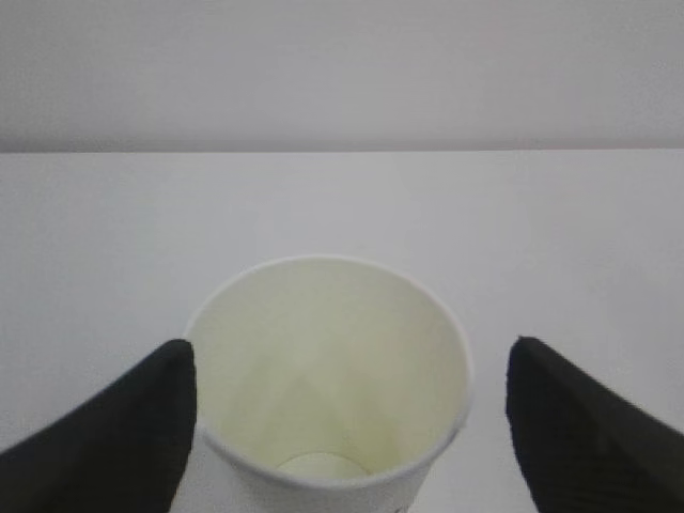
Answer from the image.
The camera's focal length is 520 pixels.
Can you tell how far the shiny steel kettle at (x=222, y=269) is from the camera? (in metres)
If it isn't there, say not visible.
not visible
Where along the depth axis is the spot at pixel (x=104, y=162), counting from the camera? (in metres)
That's 0.489 m.
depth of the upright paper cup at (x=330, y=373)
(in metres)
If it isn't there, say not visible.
Its depth is about 0.229 m.
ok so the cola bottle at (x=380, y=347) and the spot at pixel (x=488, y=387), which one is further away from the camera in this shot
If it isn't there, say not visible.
not visible
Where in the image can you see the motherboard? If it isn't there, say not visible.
not visible
